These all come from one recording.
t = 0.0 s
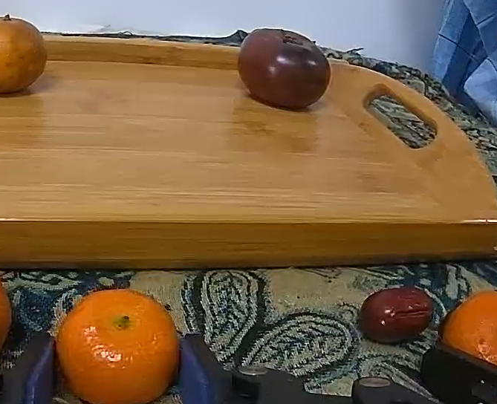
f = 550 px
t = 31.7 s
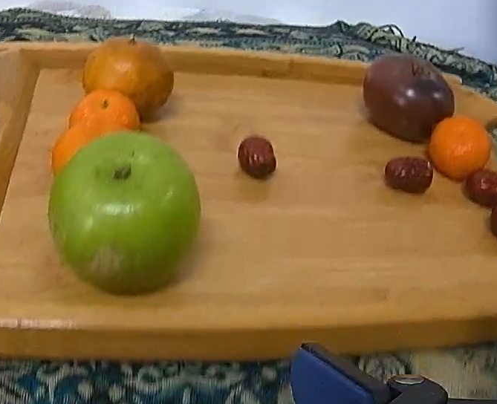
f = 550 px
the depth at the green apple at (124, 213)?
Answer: 18.5 centimeters.
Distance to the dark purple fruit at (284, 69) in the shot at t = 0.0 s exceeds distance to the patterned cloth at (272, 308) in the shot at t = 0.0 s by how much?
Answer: 14.9 centimeters.
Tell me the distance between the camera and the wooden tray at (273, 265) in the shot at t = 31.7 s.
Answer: 24.4 centimeters.
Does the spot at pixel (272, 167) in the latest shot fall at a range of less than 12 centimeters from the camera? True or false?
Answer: False.
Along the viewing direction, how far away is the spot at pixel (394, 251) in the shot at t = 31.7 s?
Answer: 26.7 centimeters.
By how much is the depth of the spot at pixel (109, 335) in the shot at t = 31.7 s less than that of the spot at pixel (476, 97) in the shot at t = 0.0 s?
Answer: 46.7 centimeters.
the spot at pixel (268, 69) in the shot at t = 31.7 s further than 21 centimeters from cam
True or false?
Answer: True.
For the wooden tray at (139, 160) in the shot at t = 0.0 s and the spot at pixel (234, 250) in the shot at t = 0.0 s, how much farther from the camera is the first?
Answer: 5.9 centimeters.
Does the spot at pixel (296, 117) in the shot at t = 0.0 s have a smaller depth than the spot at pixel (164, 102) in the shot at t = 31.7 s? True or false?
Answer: False.
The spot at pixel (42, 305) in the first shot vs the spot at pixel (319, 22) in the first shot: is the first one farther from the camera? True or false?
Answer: False.
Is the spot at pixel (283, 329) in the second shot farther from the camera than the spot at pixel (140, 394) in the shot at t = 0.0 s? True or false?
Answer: True.
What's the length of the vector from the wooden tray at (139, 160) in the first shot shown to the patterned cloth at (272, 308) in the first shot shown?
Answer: 10.9 centimeters.
